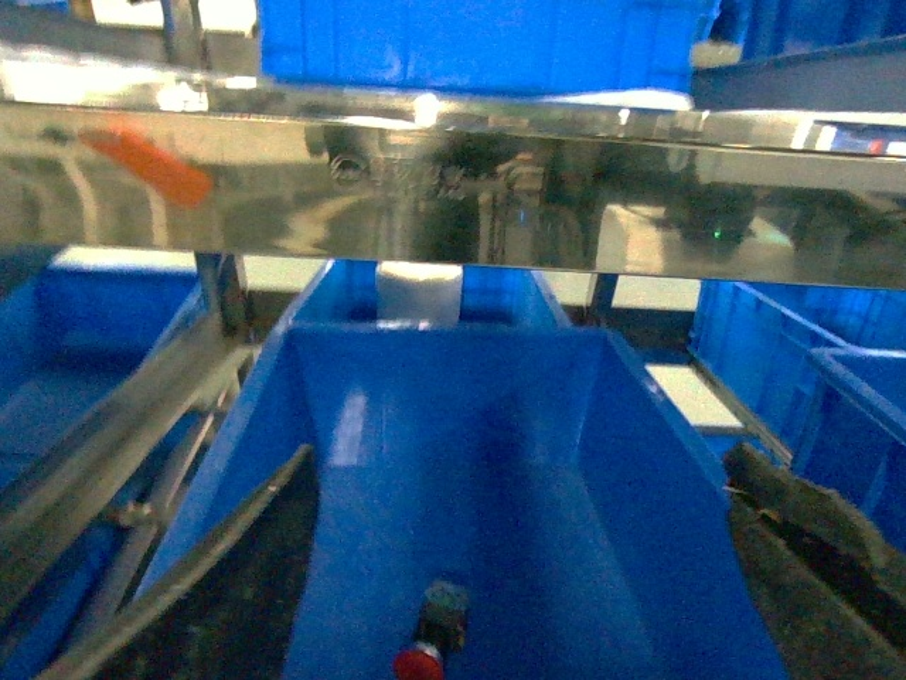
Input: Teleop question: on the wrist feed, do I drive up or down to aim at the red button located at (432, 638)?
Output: down
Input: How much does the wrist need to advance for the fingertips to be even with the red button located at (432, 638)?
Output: 18.2 cm
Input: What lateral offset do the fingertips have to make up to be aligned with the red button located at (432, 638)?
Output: left by 3.3 cm
